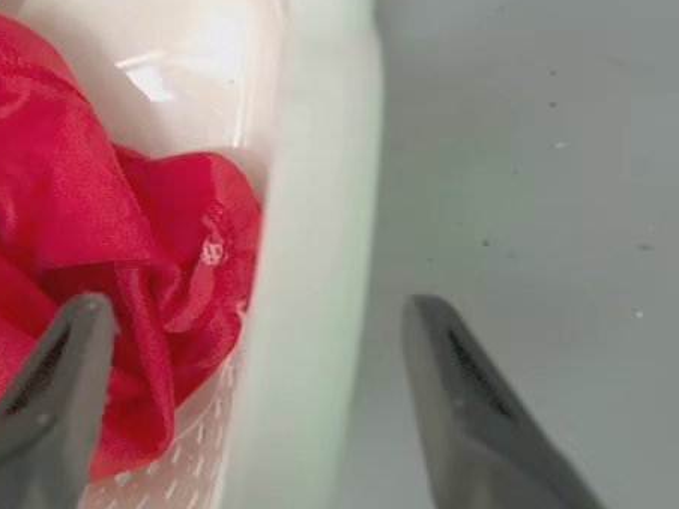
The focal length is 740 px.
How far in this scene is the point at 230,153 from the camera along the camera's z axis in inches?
8.78

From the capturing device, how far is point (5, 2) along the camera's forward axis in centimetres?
22.0

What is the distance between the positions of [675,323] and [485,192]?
0.073 meters

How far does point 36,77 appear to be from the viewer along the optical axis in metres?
0.204

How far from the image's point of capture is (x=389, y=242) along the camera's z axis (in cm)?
25.0

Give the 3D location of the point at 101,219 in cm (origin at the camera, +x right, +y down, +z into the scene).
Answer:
(-6.8, -1.0, 20.5)

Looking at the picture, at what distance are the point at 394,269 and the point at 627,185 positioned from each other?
2.97 inches

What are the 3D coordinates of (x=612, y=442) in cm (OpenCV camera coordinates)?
(9.0, 6.3, 25.9)

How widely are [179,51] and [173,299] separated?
0.255 feet

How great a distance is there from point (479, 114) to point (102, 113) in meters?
0.118

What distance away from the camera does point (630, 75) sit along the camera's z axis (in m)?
0.235

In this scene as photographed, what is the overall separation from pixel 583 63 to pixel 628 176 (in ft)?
0.122

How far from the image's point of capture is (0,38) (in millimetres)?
202

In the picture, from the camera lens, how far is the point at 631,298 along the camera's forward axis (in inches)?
9.80

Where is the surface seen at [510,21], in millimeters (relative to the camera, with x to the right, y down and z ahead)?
(50, -71, 234)

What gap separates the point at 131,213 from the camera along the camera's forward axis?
0.207m

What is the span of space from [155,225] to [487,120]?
0.355ft

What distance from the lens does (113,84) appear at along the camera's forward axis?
22.8 cm
